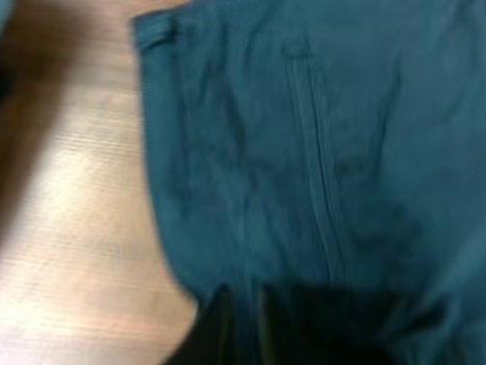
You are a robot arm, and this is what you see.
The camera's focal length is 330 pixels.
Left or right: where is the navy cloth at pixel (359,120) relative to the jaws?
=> Right.
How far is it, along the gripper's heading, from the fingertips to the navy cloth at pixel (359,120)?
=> Approximately 132 mm.
